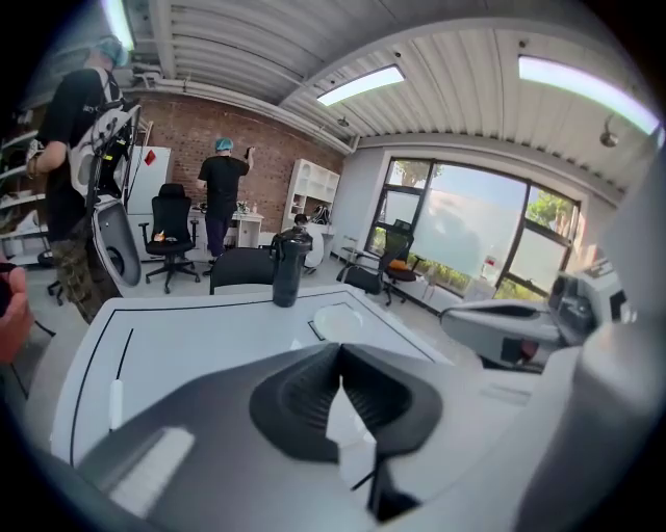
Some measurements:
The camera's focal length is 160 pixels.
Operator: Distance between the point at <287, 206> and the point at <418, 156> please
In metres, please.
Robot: 2.72 metres
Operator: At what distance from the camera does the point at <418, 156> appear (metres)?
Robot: 2.42 metres
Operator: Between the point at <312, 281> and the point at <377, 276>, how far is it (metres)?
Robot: 1.11 metres
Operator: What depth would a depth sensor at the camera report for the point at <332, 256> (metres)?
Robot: 3.69 metres
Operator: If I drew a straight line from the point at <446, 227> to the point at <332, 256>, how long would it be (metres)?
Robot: 2.45 metres
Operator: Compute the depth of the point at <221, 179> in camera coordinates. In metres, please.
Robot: 1.25 metres
